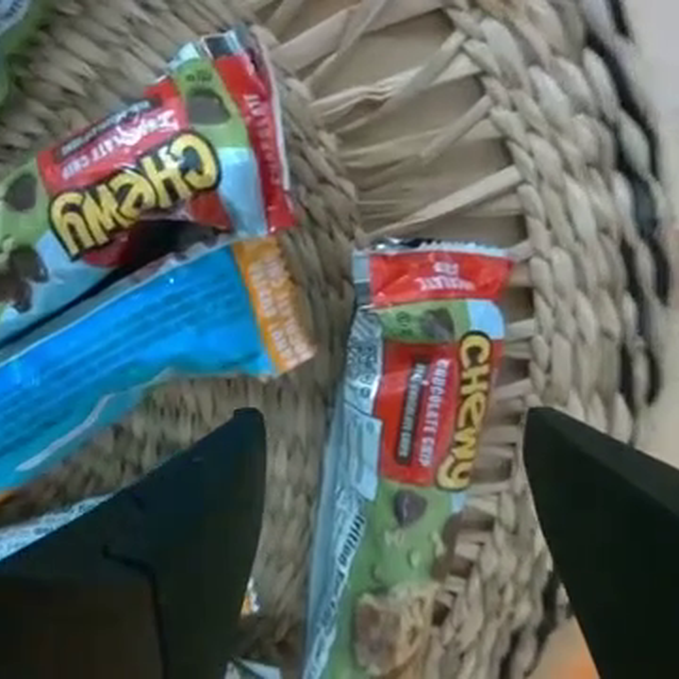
### Give the horizontal offset in the image from the fingertips to the wicker tray at x=474, y=138. Measure in centimeters.
1.6 cm to the right

### How far must the end effector move forward until its tips are level with the wicker tray at x=474, y=138?
[a] 7.9 cm
[b] 4.1 cm
b

### Please tell me how far I should go up or down in the tool frame to center on the wicker tray at x=474, y=138.
[a] 4.9 cm up
[b] 4.9 cm down
a

